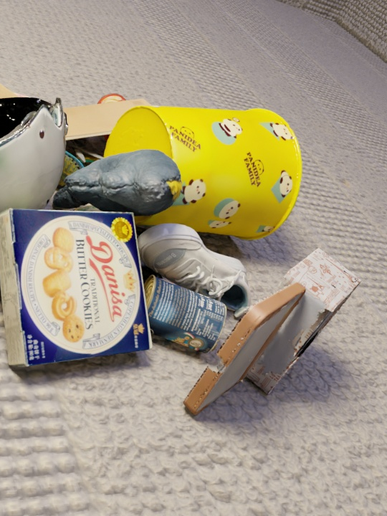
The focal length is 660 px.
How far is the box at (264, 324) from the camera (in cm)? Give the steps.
Opposite edges: (329, 256), (193, 415)
Physical size across the line of sight ~ 27.2 cm
Size in the image = sqrt((329 - 193)**2 + (415 - 256)**2) = 209 px
Distance = focal length * physical size / size in the image = 660 * 27.2 / 209 = 85.9 cm
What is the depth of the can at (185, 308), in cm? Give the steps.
Opposite edges: (144, 288), (224, 320)
Physical size across the line of sight ~ 11.8 cm
Size in the image = sqrt((224 - 144)**2 + (320 - 288)**2) = 86 px
Distance = focal length * physical size / size in the image = 660 * 11.8 / 86 = 90.6 cm
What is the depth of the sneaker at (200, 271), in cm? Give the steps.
Opposite edges: (138, 236), (249, 299)
Physical size across the line of sight ~ 18.4 cm
Size in the image = sqrt((249 - 138)**2 + (299 - 236)**2) = 128 px
Distance = focal length * physical size / size in the image = 660 * 18.4 / 128 = 94.9 cm
